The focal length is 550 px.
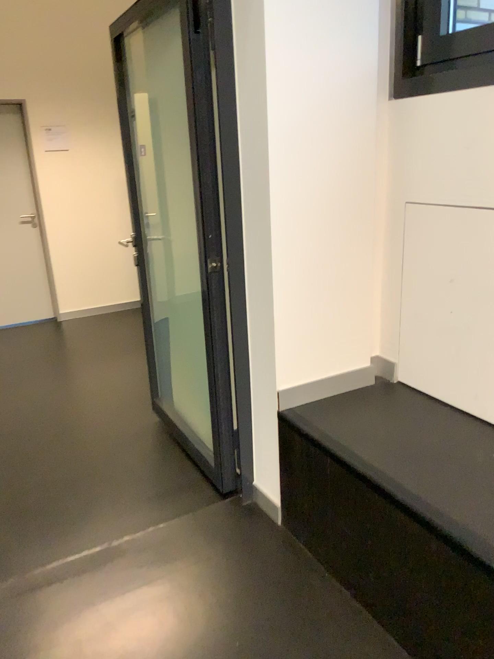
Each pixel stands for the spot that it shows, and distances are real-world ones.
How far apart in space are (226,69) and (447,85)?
0.72 m

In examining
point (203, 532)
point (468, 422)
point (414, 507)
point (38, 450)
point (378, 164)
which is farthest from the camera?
point (38, 450)

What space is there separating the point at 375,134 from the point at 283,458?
1.23 m

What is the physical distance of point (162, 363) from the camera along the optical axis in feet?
10.0

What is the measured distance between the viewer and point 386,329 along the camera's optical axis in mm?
2141

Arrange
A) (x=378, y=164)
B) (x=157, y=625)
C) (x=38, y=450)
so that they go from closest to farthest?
(x=157, y=625)
(x=378, y=164)
(x=38, y=450)

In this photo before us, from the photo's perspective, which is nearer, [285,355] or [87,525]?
[285,355]

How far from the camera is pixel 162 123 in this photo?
2.47m

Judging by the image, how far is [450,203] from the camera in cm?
178

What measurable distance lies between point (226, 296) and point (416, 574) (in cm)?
113

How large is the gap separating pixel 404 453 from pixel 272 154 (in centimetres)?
102

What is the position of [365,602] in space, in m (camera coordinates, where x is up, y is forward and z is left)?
(-0.86, 1.68, -0.37)

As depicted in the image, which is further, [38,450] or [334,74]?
[38,450]

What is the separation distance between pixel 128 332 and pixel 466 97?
3.76 meters

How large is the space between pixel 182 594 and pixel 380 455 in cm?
81

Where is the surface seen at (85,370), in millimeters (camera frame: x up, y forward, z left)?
(-359, 4047, 1195)

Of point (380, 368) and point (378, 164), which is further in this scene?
point (380, 368)

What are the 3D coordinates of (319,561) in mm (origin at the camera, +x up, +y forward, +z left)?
(-826, 1886, -253)

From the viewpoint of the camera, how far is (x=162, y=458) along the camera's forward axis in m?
2.74

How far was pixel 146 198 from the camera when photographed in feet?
8.95

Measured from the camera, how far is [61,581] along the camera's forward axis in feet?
6.23

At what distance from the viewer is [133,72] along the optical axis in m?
2.58

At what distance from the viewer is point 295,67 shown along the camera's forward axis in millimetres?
1692
